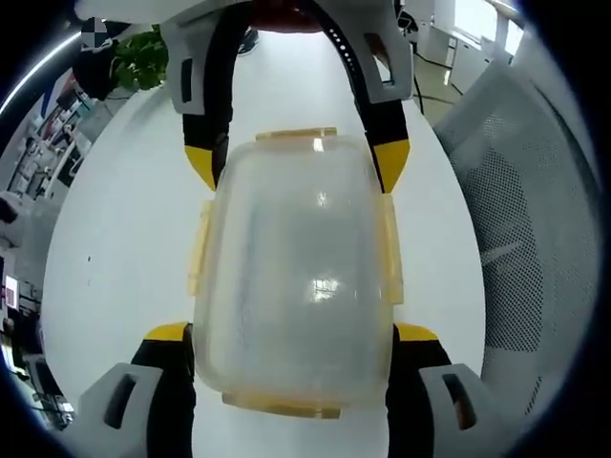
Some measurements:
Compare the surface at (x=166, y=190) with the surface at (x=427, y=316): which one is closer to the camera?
the surface at (x=427, y=316)
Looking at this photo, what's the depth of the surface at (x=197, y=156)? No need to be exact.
about 11 centimetres
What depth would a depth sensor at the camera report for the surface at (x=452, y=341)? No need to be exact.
about 13 centimetres
